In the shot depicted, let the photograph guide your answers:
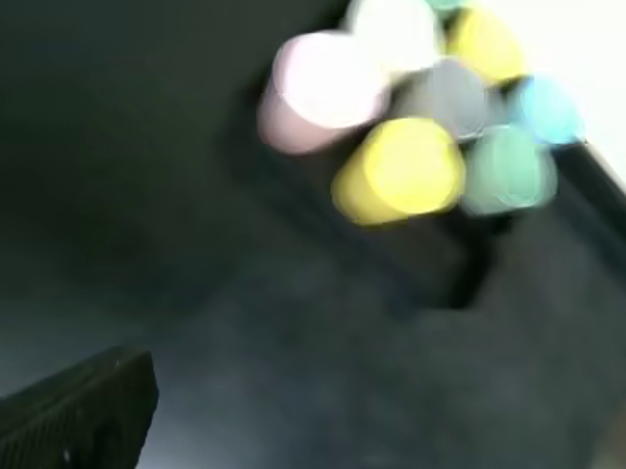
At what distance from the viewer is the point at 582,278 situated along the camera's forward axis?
542mm

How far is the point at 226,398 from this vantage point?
0.364 m

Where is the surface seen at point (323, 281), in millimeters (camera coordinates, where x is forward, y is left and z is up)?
(417, -10, -38)

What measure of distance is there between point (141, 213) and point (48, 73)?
4.59 inches

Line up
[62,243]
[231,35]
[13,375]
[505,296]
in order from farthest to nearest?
[505,296] > [231,35] > [62,243] > [13,375]

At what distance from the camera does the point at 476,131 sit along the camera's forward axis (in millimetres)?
427

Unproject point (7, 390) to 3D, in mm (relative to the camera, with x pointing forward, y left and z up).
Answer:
(319, 176, -91)

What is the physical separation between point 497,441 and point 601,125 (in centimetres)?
33.9

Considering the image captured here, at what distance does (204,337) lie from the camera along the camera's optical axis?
37.0 centimetres

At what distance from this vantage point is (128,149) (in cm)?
38.3

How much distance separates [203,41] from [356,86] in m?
0.140

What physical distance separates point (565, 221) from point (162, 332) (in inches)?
17.34

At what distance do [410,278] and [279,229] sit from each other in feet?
0.415

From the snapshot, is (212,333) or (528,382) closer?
(212,333)

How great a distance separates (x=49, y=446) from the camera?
82mm

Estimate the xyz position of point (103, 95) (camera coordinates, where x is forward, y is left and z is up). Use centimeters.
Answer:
(38.6, 14.9, 10.1)

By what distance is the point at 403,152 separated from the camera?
0.379 meters

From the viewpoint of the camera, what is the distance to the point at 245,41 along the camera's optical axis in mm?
446

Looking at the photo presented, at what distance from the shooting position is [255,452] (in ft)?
1.188

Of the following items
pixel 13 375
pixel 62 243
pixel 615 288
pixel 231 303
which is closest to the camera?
pixel 13 375

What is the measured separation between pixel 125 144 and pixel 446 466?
0.356 metres

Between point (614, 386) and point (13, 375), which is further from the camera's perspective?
point (614, 386)

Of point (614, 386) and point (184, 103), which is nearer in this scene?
point (184, 103)
